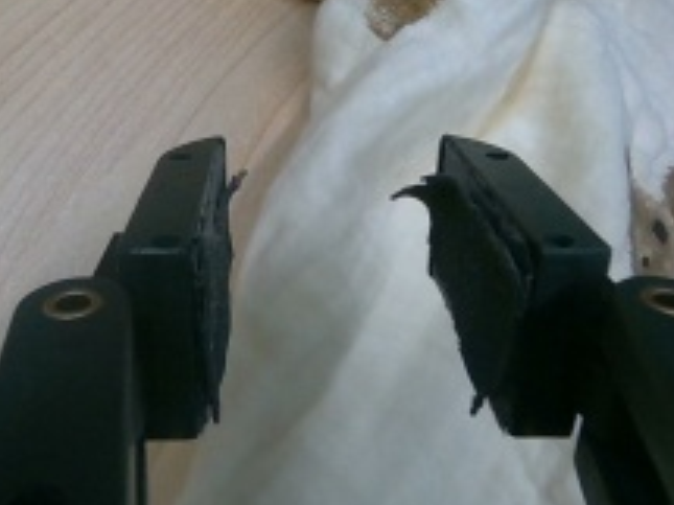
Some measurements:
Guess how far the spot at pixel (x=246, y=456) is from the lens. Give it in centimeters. approximately 13.2 centimeters
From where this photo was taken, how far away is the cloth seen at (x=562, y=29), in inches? approximately 6.7 inches
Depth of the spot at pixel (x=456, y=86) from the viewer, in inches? approximately 5.8 inches
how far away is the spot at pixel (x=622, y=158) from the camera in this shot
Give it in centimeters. approximately 16.3 centimeters
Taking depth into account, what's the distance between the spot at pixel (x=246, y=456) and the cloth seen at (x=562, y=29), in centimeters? approximately 12.6 centimeters
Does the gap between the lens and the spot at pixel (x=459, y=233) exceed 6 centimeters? yes
